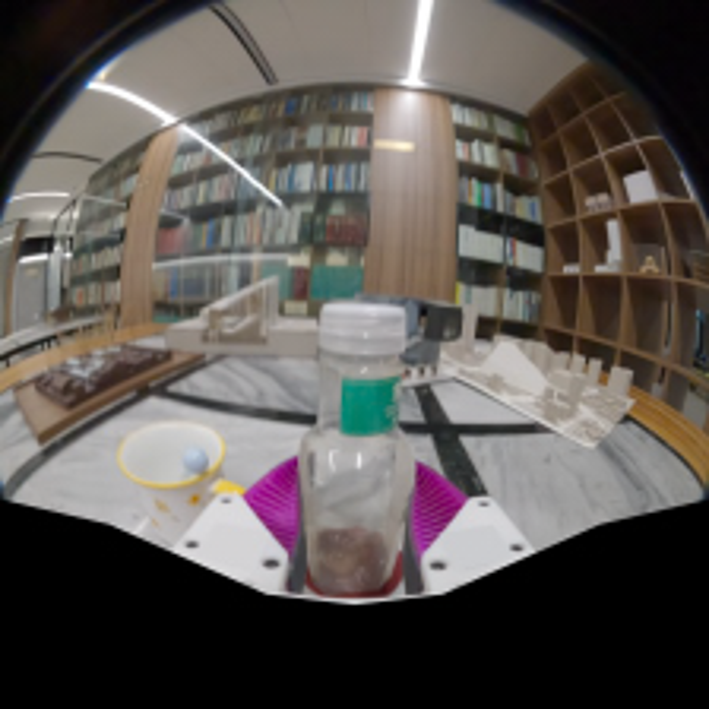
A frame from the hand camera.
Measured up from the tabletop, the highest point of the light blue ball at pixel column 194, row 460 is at 11cm.
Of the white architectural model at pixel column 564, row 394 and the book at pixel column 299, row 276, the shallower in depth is the white architectural model.
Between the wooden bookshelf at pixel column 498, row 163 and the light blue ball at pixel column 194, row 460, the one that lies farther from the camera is the wooden bookshelf.
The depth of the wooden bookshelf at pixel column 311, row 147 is 198cm.
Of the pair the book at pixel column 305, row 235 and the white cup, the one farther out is the book.
